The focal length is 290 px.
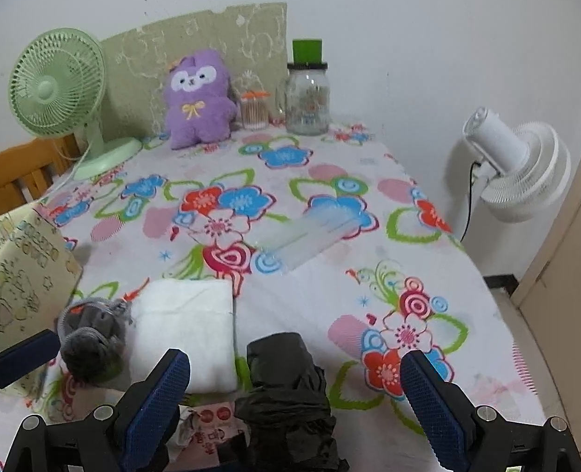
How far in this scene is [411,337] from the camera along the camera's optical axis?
185 millimetres

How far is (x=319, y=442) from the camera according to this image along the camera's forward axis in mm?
107

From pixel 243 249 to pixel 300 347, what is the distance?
12.6 centimetres

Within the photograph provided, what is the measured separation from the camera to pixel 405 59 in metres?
0.536

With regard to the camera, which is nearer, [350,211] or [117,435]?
[117,435]

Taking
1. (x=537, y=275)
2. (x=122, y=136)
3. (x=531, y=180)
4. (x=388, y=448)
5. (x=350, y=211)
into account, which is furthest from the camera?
(x=537, y=275)

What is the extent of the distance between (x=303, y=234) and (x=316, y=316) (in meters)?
0.097

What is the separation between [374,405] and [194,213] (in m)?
0.268

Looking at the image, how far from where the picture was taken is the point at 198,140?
50.8 cm

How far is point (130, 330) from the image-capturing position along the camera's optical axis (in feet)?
0.643

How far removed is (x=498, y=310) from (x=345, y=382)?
156 mm

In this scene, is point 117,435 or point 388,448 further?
point 388,448

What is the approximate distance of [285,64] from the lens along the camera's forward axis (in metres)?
0.549

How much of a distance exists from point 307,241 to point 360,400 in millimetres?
155

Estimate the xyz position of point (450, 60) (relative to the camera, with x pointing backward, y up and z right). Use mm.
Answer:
(-524, 446, 380)

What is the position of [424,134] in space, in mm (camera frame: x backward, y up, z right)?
(-654, 274, 342)

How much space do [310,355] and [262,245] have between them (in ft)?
0.415

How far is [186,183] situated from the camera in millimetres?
382

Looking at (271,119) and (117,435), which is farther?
(271,119)

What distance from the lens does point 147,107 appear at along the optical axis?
0.572 metres

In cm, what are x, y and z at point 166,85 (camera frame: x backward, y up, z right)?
(-48.9, 31.6, -24.9)

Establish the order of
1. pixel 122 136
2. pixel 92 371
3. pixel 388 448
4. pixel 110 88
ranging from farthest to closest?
1. pixel 122 136
2. pixel 110 88
3. pixel 92 371
4. pixel 388 448

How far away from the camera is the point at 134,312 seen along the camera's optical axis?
0.188 m
